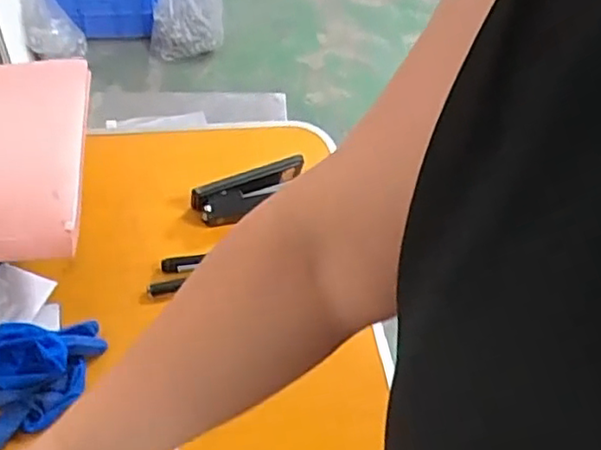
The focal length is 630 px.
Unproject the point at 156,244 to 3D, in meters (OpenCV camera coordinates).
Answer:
(-0.148, 0.020, 0.637)

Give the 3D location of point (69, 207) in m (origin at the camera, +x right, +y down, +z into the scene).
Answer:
(-0.204, -0.015, 0.539)

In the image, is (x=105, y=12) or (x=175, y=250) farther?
(x=105, y=12)

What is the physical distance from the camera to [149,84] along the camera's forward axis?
1.73 m

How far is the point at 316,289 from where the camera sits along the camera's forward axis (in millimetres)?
342

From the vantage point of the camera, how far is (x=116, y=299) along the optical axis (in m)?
0.60

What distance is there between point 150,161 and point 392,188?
0.48m

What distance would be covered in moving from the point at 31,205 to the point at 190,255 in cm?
17.0

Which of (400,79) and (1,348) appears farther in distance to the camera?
(1,348)

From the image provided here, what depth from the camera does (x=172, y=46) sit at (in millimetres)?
1763

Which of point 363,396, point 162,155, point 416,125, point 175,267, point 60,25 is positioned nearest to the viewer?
point 416,125

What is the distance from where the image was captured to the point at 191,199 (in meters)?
0.66

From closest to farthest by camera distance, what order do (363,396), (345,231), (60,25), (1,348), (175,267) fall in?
(345,231)
(1,348)
(363,396)
(175,267)
(60,25)

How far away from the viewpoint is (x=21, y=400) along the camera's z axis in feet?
1.68

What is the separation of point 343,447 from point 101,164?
397mm

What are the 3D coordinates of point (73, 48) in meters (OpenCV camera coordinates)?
(-0.617, -0.479, 1.648)

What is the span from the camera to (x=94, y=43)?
1701 mm

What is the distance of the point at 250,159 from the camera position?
76.6cm

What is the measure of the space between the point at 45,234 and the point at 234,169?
296 mm

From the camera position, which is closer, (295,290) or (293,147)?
(295,290)

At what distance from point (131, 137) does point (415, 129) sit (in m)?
0.50

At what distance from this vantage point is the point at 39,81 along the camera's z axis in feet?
2.11

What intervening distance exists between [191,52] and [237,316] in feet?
5.11
